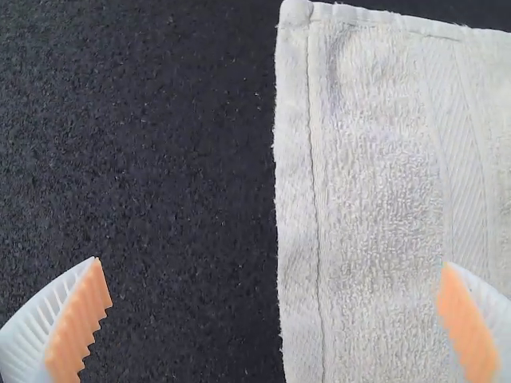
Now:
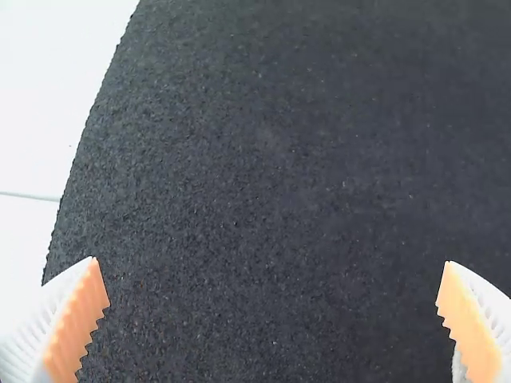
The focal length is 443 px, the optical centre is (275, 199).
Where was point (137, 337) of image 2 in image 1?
out of view
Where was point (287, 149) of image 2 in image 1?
[62, 231]
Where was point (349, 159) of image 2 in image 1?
[150, 234]
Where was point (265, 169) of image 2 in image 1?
[39, 270]
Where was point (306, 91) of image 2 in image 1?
[88, 115]
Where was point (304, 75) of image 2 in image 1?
[87, 85]
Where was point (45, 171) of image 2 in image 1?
out of view
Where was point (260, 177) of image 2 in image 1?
[35, 283]
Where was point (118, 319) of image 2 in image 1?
out of view
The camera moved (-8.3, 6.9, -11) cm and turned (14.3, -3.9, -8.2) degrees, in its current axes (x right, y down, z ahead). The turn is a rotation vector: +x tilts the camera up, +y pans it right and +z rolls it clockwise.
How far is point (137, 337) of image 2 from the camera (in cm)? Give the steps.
Match in image 1: out of view, so can't triangulate
Estimated depth ≈ 20.9 cm
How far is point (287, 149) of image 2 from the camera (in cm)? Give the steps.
Match in image 1: (62, 231)
Lens distortion: too large to triangulate
Estimated depth ≈ 26.2 cm
